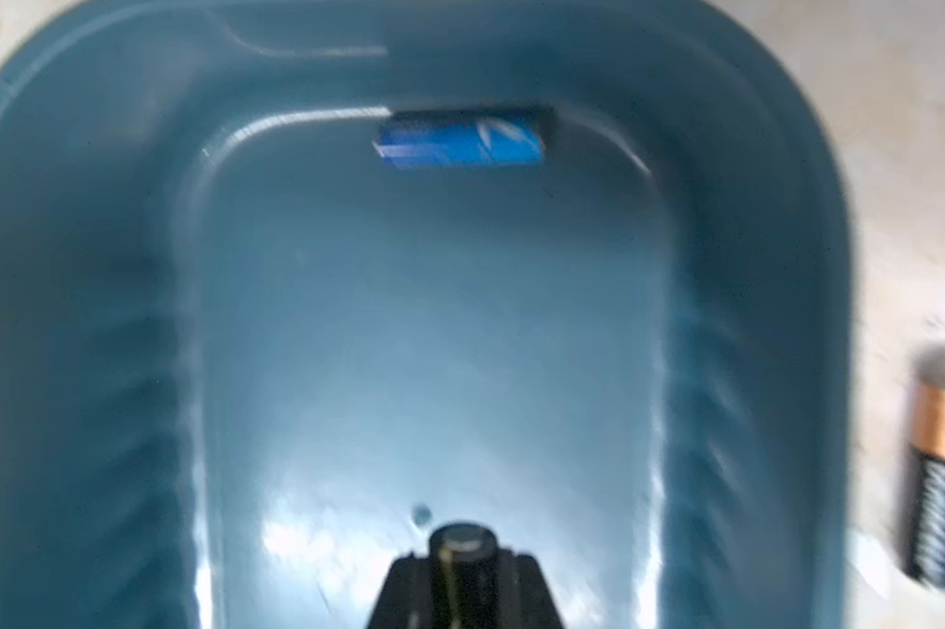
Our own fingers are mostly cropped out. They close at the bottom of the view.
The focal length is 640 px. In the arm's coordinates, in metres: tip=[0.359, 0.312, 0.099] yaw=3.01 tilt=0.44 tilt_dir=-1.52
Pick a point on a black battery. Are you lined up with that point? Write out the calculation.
Black battery: at (458, 626)
Where the gripper would land: (467, 602)
Offset right in the picture ≈ -0.001 m
Offset up in the picture ≈ 0.004 m
Picture right, in the arm's axes = (cos(yaw), sin(yaw)) = (cos(3.01), sin(3.01)) = (-0.991, 0.131)
Picture up, in the arm's axes = (-sin(yaw), cos(yaw)) = (-0.131, -0.991)
Move = offset right * picture right + offset up * picture up = -0.001 * (-0.991, 0.131) + 0.004 * (-0.131, -0.991) = (0.000, -0.004) m
Target = tip + move = (0.359, 0.312) + (0.000, -0.004) = (0.359, 0.308) m
Distance to move = sqrt(0.000^2 + (-0.004)^2) = 0.004 m
Lined up (within 0.02 m)? 0.004 < 0.02, so yes
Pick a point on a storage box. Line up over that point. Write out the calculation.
Storage box: at (56, 360)
Where the gripper would land: (467, 602)
Offset right in the picture ≈ -0.094 m
Offset up in the picture ≈ 0.022 m
Picture right, in the arm's axes = (cos(yaw), sin(yaw)) = (cos(3.01), sin(3.01)) = (-0.991, 0.131)
Picture up, in the arm's axes = (-sin(yaw), cos(yaw)) = (-0.131, -0.991)
Move = offset right * picture right + offset up * picture up = -0.094 * (-0.991, 0.131) + 0.022 * (-0.131, -0.991) = (0.090, -0.034) m
Target = tip + move = (0.359, 0.312) + (0.090, -0.034) = (0.449, 0.278) m
Distance to move = sqrt(0.090^2 + (-0.034)^2) = 0.096 m
Already lined up (within 0.02 m)? 0.096 >= 0.02, so no
